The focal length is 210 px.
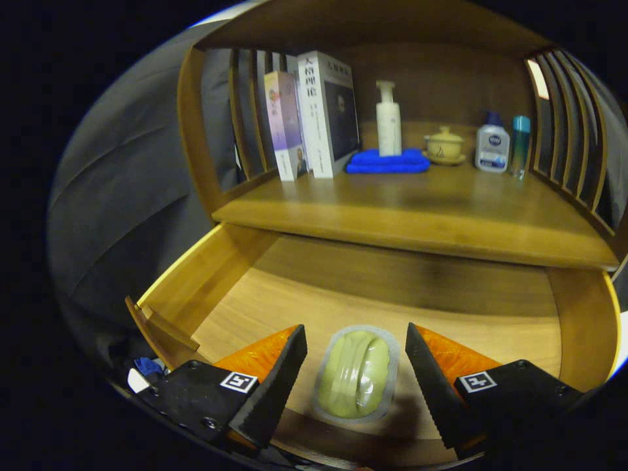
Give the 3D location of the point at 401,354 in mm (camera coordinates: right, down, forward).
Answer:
(81, 137, 169)

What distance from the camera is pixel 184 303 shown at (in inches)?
9.62

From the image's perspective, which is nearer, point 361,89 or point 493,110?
point 493,110

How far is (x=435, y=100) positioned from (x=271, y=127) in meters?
0.339

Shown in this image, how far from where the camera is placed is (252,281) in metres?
0.318

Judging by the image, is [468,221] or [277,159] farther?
[277,159]

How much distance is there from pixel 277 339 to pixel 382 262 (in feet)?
0.691

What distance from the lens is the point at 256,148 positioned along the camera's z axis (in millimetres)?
359

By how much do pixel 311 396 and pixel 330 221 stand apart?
203mm

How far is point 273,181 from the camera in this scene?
1.265 feet

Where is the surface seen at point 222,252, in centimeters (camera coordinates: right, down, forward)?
(-13.9, 2.7, 30.3)

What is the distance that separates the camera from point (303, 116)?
0.311 meters

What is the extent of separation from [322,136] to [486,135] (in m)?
0.280

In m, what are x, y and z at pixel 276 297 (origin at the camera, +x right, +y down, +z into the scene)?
(-0.054, 0.095, 0.280)

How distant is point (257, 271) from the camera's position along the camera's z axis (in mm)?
337

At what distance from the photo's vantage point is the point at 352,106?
1.189 feet

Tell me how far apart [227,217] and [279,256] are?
120mm

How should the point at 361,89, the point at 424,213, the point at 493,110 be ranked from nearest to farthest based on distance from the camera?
the point at 424,213 → the point at 493,110 → the point at 361,89

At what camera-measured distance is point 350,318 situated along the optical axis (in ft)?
0.733

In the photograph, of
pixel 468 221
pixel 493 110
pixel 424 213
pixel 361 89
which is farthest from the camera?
pixel 361 89

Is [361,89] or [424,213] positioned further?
[361,89]

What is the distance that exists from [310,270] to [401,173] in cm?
22.3

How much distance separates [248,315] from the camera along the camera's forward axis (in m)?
0.262
